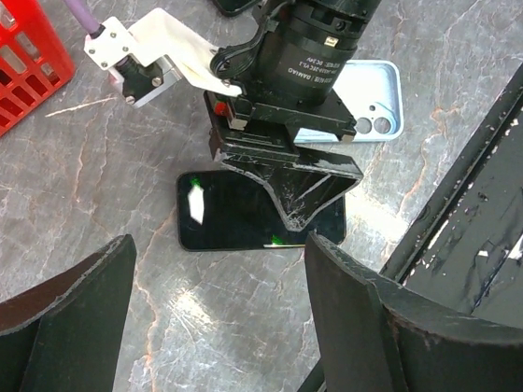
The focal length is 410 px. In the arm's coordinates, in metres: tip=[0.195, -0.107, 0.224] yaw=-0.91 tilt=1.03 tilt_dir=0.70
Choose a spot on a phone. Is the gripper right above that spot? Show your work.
Phone: pixel (228, 216)
Going straight down, the gripper lands at: (235, 250)
Offset right in the image ~ -0.006 m
Offset up in the image ~ 0.030 m
Image right, in the arm's axes = (cos(yaw), sin(yaw)) = (cos(-0.91), sin(-0.91)) = (0.614, -0.790)
Image up, in the arm's axes = (-sin(yaw), cos(yaw)) = (0.790, 0.614)
Move = offset right * image right + offset up * image up = -0.006 * (0.614, -0.790) + 0.030 * (0.790, 0.614) = (0.020, 0.023) m
New position = tip + move = (0.195, -0.107) + (0.020, 0.023) = (0.215, -0.084) m
Distance to move = sqrt(0.020**2 + 0.023**2) = 0.030 m
Lined up (within 0.02 m)? 0.030 >= 0.02, so no
